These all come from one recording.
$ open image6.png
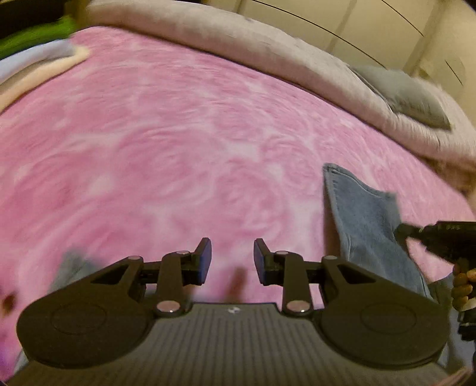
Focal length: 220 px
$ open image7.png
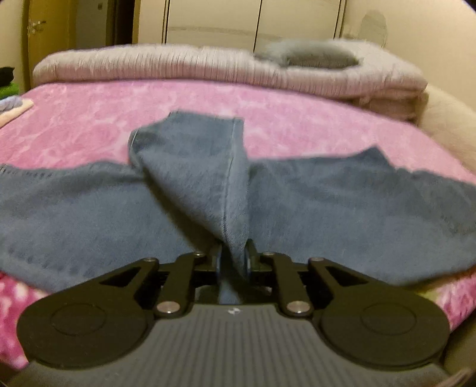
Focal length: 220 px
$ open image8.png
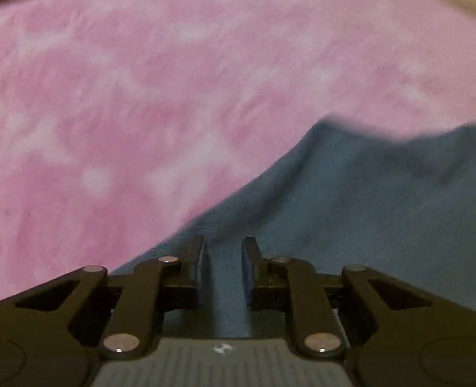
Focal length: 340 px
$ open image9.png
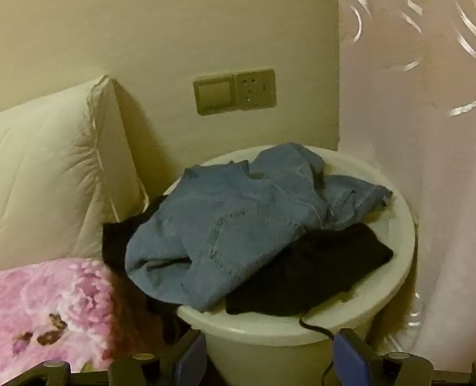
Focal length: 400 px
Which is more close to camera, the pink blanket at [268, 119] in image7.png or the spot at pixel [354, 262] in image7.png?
the spot at pixel [354, 262] in image7.png

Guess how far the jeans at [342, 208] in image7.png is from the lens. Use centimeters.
22.6 cm

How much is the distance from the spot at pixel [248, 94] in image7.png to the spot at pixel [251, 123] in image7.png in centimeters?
23.7 cm

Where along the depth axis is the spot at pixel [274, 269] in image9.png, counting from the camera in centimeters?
61.5 cm

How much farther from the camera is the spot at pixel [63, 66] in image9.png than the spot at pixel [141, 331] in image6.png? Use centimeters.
75.8 cm

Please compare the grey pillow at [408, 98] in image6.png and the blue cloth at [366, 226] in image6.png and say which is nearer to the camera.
the blue cloth

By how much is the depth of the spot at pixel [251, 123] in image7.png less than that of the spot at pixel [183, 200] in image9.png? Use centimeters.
29.8 cm

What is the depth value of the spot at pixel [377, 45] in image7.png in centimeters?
127.0 cm

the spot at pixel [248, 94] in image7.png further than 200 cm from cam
no

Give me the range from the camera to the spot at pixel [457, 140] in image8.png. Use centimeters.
23.3 cm

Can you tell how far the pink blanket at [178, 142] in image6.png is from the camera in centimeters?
26.2 cm

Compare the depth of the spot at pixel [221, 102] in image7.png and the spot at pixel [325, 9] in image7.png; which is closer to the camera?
the spot at pixel [221, 102] in image7.png

